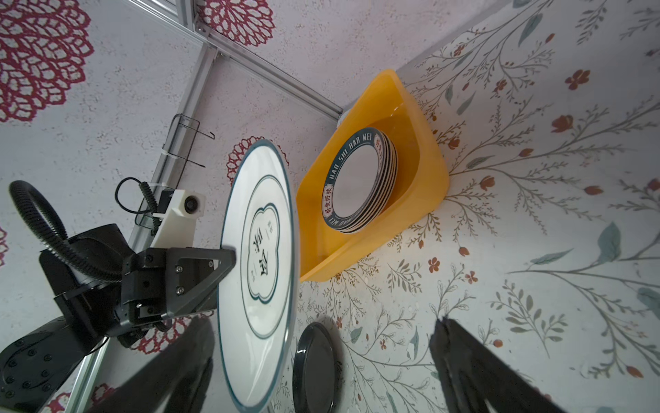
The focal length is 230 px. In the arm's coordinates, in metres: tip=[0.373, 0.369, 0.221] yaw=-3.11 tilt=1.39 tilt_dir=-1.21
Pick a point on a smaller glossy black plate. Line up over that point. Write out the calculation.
Smaller glossy black plate: pixel (315, 373)
Going straight down, the gripper lands at: (554, 369)
Error right in the image: about -0.350 m
Error up in the image: about 0.035 m
Image right, in the arm's axes = (cos(yaw), sin(yaw)) = (cos(-3.11), sin(-3.11)) = (-1.000, -0.032)
Image up, in the arm's axes = (-sin(yaw), cos(yaw)) = (0.032, -1.000)
Move = error right * image right + error up * image up = -0.350 * (-1.000, -0.032) + 0.035 * (0.032, -1.000) = (0.351, -0.024) m
New position = tip + move = (0.373, 0.369) + (0.351, -0.024) = (0.724, 0.345) m
Distance to move = sqrt(0.351^2 + (-0.024)^2) = 0.352 m
Lined up to begin with (within 0.02 m)? 0.352 >= 0.02, so no
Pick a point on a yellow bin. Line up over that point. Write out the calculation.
Yellow bin: pixel (386, 109)
Going straight down, the gripper lands at: (554, 369)
Error right in the image: about -0.034 m
Error up in the image: about 0.372 m
Image right, in the arm's axes = (cos(yaw), sin(yaw)) = (cos(-3.11), sin(-3.11)) = (-1.000, -0.032)
Image up, in the arm's axes = (-sin(yaw), cos(yaw)) = (0.032, -1.000)
Move = error right * image right + error up * image up = -0.034 * (-1.000, -0.032) + 0.372 * (0.032, -1.000) = (0.046, -0.371) m
New position = tip + move = (0.373, 0.369) + (0.046, -0.371) = (0.419, -0.002) m
Distance to move = sqrt(0.046^2 + (-0.371)^2) = 0.374 m
Lined up to begin with (within 0.02 m)? 0.374 >= 0.02, so no
